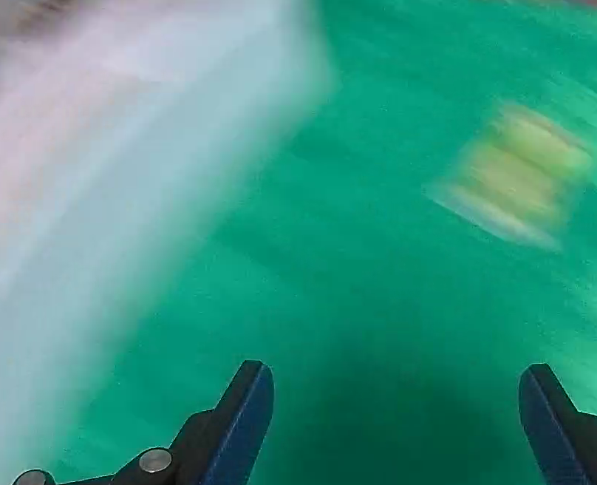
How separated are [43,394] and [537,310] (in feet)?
0.92

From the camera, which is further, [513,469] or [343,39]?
[343,39]

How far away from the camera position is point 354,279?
0.25m

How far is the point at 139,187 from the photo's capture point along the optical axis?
273 mm

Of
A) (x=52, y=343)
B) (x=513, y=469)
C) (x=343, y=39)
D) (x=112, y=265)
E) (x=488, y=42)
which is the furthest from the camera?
(x=343, y=39)

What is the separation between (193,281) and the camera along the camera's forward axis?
0.28m

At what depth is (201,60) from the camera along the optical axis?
0.31 meters

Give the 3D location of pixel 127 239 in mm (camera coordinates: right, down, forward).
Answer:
(-106, -2, 269)

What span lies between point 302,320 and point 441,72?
0.781 ft

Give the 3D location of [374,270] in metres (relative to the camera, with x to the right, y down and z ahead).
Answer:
(0.041, 0.015, 0.246)

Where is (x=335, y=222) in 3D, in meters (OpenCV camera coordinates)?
(0.022, -0.012, 0.275)

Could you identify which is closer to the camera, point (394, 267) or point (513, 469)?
point (513, 469)

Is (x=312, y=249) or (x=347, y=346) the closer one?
(x=347, y=346)

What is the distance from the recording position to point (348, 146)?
0.32 metres

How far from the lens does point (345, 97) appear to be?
35.5 centimetres

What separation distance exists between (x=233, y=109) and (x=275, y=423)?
213 millimetres

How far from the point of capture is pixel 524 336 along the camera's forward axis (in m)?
0.20

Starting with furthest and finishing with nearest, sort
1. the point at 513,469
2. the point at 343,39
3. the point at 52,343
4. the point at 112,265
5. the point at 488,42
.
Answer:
the point at 343,39 → the point at 488,42 → the point at 112,265 → the point at 52,343 → the point at 513,469

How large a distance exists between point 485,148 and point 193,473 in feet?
0.88

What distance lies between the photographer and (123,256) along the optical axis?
0.27m

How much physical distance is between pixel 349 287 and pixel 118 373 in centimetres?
14.8

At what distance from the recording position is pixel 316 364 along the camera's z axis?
0.728ft

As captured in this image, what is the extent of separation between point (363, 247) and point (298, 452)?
119 millimetres
